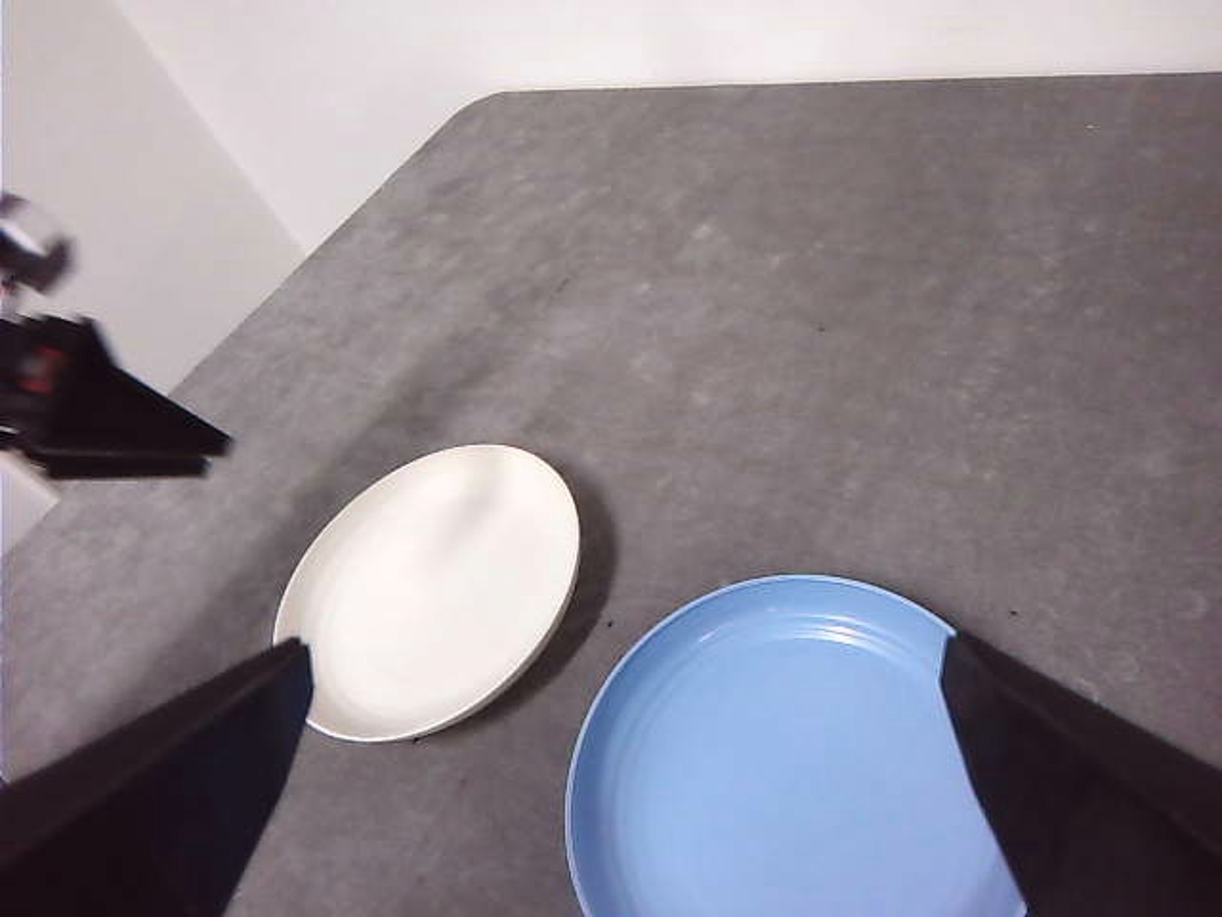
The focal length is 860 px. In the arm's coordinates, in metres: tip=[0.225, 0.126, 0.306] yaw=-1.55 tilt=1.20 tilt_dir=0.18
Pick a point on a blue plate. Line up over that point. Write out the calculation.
Blue plate: at (766, 768)
Where the gripper would land: below the picture
Error right in the picture ≈ -0.039 m
Error up in the picture ≈ 0.115 m
Picture right, in the arm's axes = (cos(yaw), sin(yaw)) = (cos(-1.55), sin(-1.55)) = (0.021, -1.000)
Picture up, in the arm's axes = (-sin(yaw), cos(yaw)) = (1.000, 0.021)
Move = error right × picture right + error up × picture up = -0.039 × (0.021, -1.000) + 0.115 × (1.000, 0.021) = (0.114, 0.041) m
Target = tip + move = (0.225, 0.126) + (0.114, 0.041) = (0.339, 0.167) m
Distance to move = √(0.114² + 0.041²) = 0.121 m
Lined up to begin with (within 0.02 m)? 0.121 ≥ 0.02, so no
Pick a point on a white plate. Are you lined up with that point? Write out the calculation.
White plate: at (430, 591)
Where the gripper would land: below the picture
Error right in the picture ≈ -0.231 m
Error up in the picture ≈ 0.256 m
Picture right, in the arm's axes = (cos(yaw), sin(yaw)) = (cos(-1.55), sin(-1.55)) = (0.021, -1.000)
Picture up, in the arm's axes = (-sin(yaw), cos(yaw)) = (1.000, 0.021)
Move = error right × picture right + error up × picture up = -0.231 × (0.021, -1.000) + 0.256 × (1.000, 0.021) = (0.251, 0.236) m
Target = tip + move = (0.225, 0.126) + (0.251, 0.236) = (0.476, 0.362) m
Distance to move = √(0.251² + 0.236²) = 0.345 m
Lined up (within 0.02 m)? 0.345 ≥ 0.02, so no
